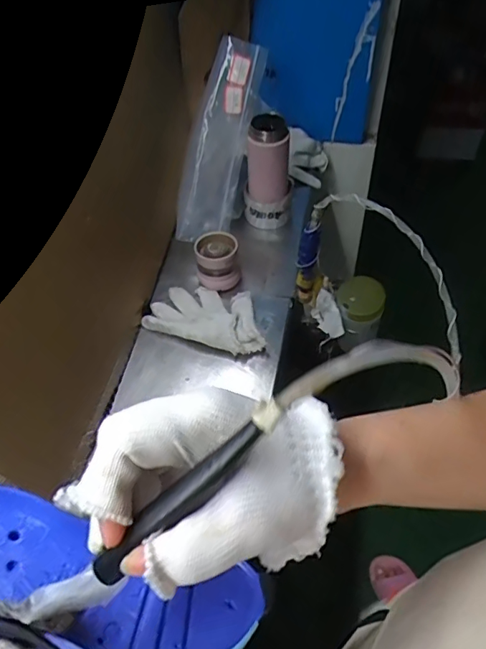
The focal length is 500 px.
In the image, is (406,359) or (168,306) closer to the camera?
(406,359)

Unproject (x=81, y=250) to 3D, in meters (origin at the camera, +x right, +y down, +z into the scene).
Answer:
(-0.240, -0.109, 0.747)

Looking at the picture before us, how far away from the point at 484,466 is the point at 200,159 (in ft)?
2.11

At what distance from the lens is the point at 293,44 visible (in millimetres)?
909

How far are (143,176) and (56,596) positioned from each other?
2.155ft

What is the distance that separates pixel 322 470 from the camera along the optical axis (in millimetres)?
220

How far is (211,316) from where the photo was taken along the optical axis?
745 mm

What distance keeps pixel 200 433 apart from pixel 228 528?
4.1 cm

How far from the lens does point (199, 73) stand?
822mm

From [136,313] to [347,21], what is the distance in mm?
589

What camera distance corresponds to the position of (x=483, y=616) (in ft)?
0.71

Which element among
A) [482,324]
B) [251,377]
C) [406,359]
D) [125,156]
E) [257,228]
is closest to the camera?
[406,359]

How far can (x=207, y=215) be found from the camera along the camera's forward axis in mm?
874

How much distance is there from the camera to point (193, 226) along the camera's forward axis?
2.692 ft

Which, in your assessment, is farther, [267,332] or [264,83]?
[264,83]

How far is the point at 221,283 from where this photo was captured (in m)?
0.78

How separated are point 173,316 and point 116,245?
141 millimetres

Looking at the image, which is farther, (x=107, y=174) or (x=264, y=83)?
(x=264, y=83)

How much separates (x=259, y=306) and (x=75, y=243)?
290mm

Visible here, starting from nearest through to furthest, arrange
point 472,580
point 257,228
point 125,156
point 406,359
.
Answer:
point 406,359 → point 472,580 → point 125,156 → point 257,228

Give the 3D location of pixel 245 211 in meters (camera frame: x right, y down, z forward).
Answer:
(0.004, -0.196, 0.875)

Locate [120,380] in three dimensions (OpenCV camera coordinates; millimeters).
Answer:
(-170, 77, 699)

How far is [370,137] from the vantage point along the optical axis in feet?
3.31
